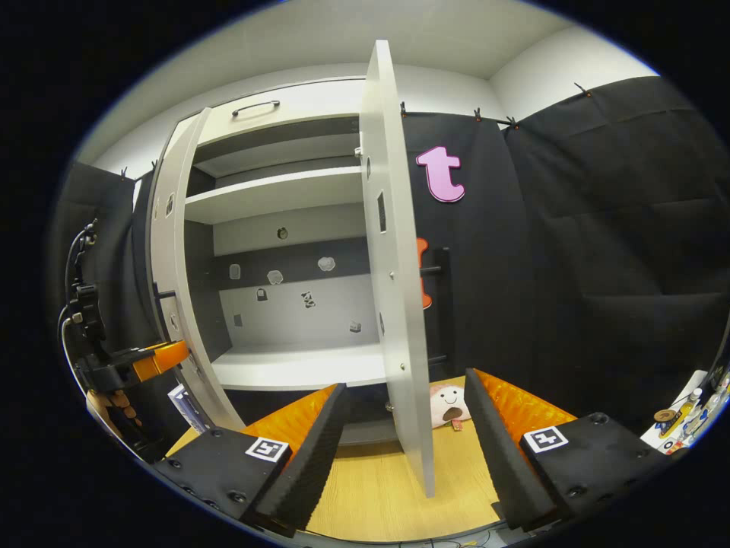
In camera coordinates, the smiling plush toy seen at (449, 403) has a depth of 62.7 cm.
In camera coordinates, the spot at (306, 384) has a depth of 45.5 cm.
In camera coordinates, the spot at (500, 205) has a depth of 86.1 cm.
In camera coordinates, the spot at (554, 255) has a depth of 78.0 cm.
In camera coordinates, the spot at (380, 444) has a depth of 53.5 cm.
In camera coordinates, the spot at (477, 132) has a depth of 85.2 cm.
